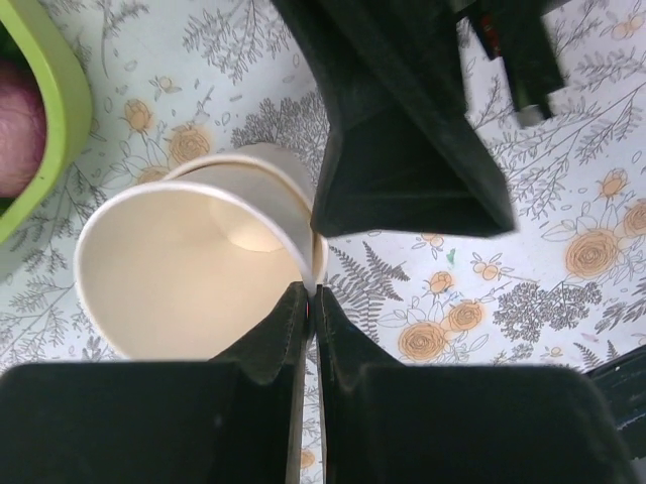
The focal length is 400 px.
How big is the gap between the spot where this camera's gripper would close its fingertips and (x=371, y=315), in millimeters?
185

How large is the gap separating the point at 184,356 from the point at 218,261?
0.172ft

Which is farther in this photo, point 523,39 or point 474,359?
point 474,359

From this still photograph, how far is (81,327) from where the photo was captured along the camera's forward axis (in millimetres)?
331

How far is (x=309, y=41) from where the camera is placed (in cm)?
7.7

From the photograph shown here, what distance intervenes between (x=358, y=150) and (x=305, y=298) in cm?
4.9

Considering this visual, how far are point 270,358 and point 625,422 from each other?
44.0 cm

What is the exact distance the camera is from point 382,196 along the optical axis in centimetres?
14.1

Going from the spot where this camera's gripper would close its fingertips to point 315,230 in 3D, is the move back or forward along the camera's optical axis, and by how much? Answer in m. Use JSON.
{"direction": "forward", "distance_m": 0.020}

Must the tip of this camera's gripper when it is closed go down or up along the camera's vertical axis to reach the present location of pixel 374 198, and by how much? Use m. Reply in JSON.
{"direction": "up", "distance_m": 0.035}

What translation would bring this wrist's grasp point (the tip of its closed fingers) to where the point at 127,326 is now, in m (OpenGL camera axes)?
(-0.073, -0.014, -0.008)

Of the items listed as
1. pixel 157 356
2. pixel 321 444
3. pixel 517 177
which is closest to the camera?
pixel 321 444

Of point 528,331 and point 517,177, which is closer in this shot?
point 517,177

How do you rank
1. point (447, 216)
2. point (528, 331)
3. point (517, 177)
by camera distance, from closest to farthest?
point (447, 216) < point (517, 177) < point (528, 331)

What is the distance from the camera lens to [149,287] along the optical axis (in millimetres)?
170

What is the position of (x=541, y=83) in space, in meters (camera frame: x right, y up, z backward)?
(0.065, 0.047, -0.113)

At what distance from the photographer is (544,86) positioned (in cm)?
11.4

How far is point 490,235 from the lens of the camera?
4.93 inches

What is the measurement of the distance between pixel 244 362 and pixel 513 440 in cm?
5.6

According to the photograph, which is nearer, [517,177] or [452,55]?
[452,55]

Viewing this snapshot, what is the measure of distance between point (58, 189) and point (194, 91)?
4.97 inches

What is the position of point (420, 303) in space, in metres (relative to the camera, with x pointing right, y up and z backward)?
(0.085, -0.046, -0.319)

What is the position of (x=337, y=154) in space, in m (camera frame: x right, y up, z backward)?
(0.007, 0.027, -0.119)

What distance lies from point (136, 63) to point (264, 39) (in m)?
0.084

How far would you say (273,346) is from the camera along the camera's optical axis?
0.284ft

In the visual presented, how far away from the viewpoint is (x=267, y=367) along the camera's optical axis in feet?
0.239

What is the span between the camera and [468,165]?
0.331 feet
